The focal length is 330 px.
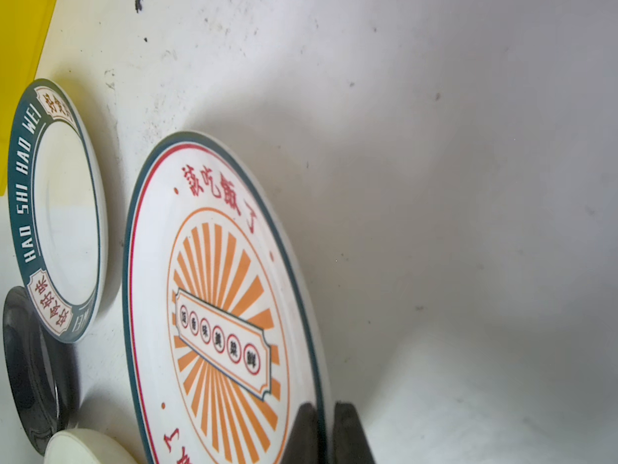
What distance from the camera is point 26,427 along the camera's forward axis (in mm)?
356

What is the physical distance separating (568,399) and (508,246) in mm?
41

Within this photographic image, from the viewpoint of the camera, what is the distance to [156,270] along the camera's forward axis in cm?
18.8

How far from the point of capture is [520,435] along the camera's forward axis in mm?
96

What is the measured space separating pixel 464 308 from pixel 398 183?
0.138 ft

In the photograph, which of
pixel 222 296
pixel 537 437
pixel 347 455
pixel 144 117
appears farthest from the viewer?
pixel 144 117

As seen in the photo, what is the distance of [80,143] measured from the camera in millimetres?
236

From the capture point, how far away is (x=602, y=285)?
0.265 ft

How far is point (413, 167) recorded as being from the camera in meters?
0.11

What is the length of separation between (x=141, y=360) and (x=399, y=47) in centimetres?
20.6

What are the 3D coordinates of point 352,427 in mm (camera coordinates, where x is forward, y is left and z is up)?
(78, -11, -43)

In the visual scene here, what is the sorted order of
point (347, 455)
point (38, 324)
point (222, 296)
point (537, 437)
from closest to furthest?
point (347, 455) < point (537, 437) < point (222, 296) < point (38, 324)

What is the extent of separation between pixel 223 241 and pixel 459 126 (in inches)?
4.05

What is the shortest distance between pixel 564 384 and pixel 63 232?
329 millimetres

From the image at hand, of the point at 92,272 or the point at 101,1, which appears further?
the point at 92,272

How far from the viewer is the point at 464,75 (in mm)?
95

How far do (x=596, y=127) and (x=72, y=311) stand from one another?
1.075ft

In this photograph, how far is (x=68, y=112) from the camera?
229mm

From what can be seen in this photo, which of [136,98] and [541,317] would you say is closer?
[541,317]

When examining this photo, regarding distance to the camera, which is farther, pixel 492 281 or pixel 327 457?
pixel 492 281

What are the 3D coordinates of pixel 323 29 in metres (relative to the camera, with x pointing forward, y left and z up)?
(0.122, -0.006, 0.069)

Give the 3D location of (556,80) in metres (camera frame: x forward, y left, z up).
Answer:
(0.082, -0.063, 0.036)

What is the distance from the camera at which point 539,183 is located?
0.09 m
